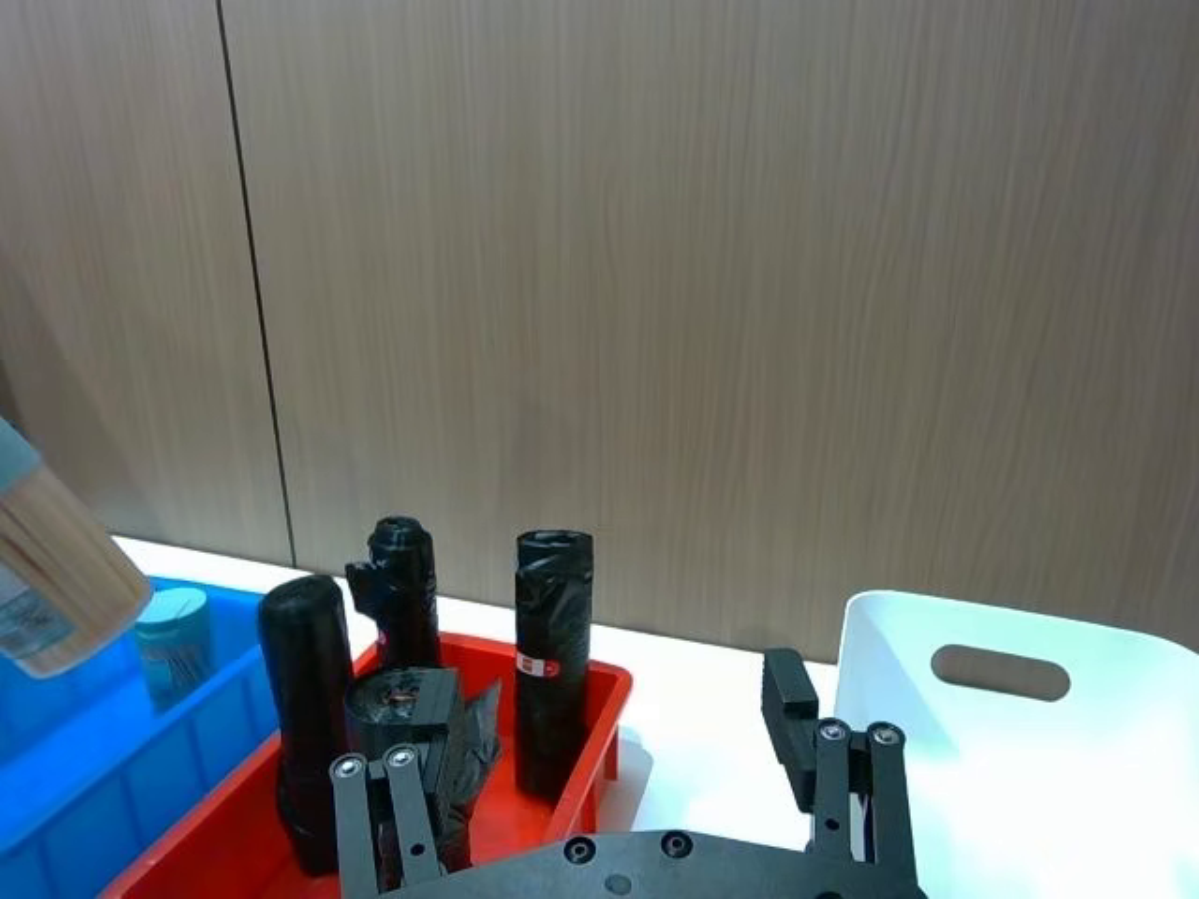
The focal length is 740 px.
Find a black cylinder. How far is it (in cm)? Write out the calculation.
Pixel: (551, 557)
Edges: (554, 530), (554, 798)
Apparent size = 798 - 530 = 268 px
True size ≈ 16.3 cm
Depth = focal length · true size / apparent size = 740 · 16.3 / 268 = 45.0 cm
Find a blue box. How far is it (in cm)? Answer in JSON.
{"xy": [102, 768], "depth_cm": 37.9}
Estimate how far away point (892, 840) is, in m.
0.12
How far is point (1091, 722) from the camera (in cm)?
45.0
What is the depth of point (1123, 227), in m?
0.45
